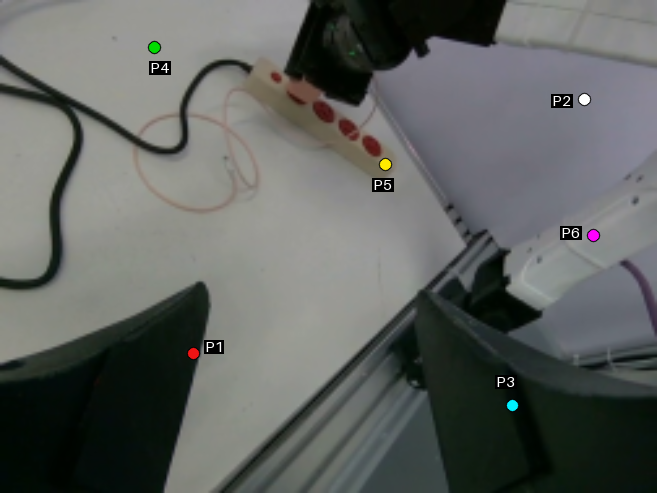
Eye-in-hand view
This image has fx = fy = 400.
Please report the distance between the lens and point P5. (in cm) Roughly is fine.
61 cm

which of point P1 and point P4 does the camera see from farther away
point P4

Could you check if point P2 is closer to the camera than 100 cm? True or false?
true

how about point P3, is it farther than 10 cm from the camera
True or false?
false

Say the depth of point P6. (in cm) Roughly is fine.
37 cm

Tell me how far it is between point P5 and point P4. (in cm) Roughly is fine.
34 cm

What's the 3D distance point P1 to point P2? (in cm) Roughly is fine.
69 cm

